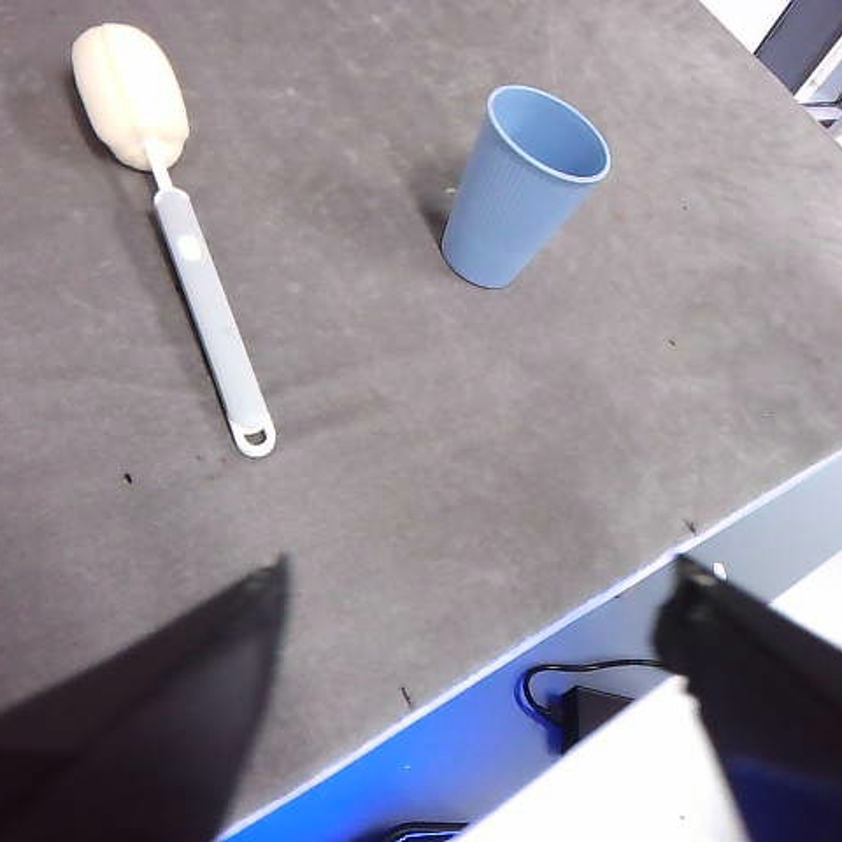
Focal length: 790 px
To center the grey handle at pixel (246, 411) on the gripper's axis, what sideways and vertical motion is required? Left 115 millimetres, down 60 millimetres.
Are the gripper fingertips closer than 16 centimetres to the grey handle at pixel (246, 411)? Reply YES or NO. NO
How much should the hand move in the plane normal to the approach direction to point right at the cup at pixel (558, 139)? Right 50 millimetres, up 63 millimetres.
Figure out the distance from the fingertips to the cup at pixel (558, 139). 435 millimetres.
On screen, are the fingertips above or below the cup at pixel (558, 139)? Below.
